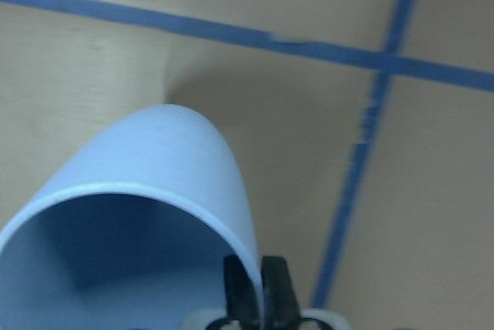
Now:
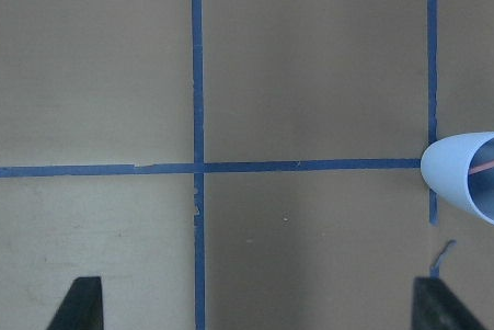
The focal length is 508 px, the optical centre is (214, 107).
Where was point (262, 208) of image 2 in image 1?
[478, 159]
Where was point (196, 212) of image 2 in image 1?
[362, 138]
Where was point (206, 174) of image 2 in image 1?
[395, 77]
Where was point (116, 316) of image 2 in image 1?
hidden
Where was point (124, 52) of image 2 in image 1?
out of view
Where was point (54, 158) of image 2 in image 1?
out of view
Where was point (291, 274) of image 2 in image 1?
out of view
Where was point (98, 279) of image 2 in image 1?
on the gripper
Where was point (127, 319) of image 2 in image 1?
hidden
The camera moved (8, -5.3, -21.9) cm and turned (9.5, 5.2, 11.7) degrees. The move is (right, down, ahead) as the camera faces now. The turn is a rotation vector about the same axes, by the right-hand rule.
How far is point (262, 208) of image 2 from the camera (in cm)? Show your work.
Match in image 1: (478, 159)
Lens distortion: small
Corrected for the turn = (478, 159) rotated by (-9.5, -5.2, -11.7) degrees = (440, 192)
Shift in x = 440 − 262 = 178 px
Pixels from centre = 440 − 214 = 226 px
Depth = (focal length × move right − pixels from centre × move ahead) / shift = (508 × 8 − 226 × (-21.9)) / 178 = (4064 − (-4949.4)) / 178 = 9013.4 / 178 = 50.6 cm
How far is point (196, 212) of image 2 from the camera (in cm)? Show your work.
Match in image 1: (362, 138)
Lens distortion: small
Corrected for the turn = (362, 138) rotated by (-9.5, -5.2, -11.7) degrees = (327, 196)
Shift in x = 327 − 196 = 131 px
Pixels from centre = 327 − 214 = 113 px
Depth = (focal length × move right − pixels from centre × move ahead) / shift = (508 × 8 − 113 × (-21.9)) / 131 = (4064 − (-2474.7)) / 131 = 6538.7 / 131 = 49.9 cm
